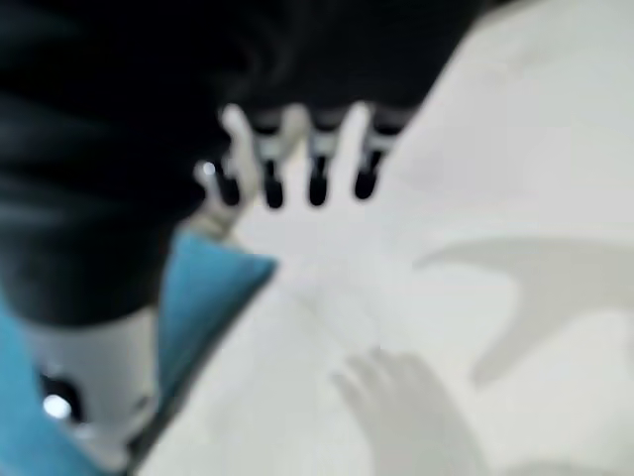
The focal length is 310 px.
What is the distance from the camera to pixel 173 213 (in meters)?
0.072

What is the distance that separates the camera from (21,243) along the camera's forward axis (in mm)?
64

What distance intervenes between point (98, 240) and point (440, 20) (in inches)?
3.56

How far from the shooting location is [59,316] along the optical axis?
0.246ft

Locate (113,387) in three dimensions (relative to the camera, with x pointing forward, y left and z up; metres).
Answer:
(0.091, 0.055, -0.039)

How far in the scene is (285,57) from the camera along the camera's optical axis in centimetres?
7.0

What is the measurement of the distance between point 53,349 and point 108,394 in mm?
22

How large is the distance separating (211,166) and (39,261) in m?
0.101

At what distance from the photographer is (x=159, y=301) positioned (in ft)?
0.294

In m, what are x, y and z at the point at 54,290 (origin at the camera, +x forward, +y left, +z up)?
(0.071, 0.056, -0.008)

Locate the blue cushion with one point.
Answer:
(203, 292)

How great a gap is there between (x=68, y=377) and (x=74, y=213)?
0.051 m

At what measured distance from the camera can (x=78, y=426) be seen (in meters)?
0.097

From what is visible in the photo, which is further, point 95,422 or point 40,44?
point 95,422

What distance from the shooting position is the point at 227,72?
55 mm

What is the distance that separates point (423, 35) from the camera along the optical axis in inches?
2.84

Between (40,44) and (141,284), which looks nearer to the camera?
(40,44)
